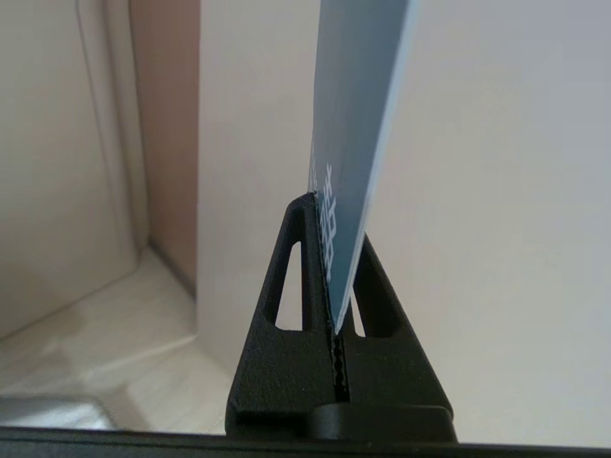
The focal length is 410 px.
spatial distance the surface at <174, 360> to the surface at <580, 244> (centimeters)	84.8
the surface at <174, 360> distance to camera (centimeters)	91.6
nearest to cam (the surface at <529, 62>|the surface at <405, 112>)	surface at <529, 62>
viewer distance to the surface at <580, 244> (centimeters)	28.1
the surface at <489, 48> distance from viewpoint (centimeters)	26.3
